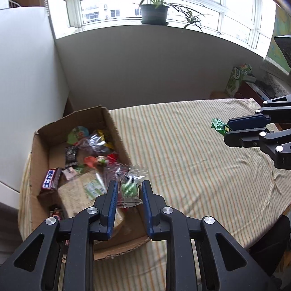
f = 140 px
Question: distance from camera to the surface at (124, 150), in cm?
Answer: 20.2 cm

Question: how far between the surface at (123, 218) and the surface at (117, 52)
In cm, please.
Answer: 67.5 cm

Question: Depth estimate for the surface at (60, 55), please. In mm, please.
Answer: 457 mm

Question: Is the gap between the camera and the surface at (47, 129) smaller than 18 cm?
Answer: No

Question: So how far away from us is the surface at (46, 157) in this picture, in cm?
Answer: 23.5 cm

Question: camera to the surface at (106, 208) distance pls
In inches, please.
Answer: 3.0 in

